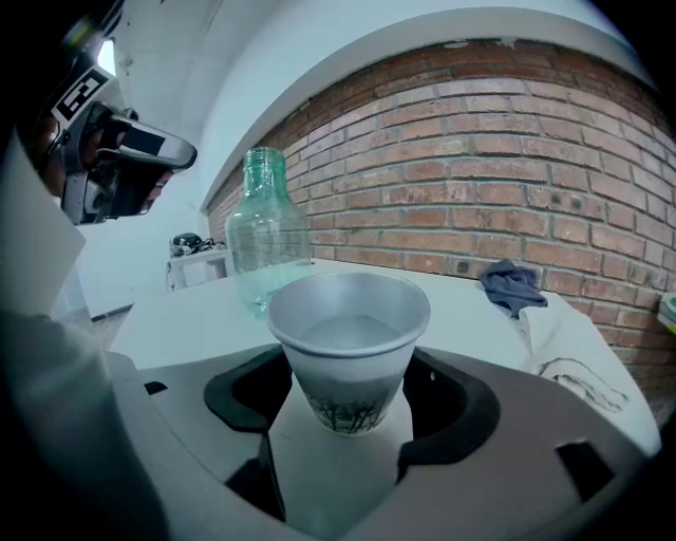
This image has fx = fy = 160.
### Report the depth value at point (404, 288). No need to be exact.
roughly 82 mm

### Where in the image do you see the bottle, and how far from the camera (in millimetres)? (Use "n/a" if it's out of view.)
(266, 240), 193 mm

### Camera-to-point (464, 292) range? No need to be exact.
roughly 260 mm

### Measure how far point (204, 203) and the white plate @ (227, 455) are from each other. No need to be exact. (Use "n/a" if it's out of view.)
n/a

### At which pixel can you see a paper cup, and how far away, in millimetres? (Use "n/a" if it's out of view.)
(351, 316), 102 mm

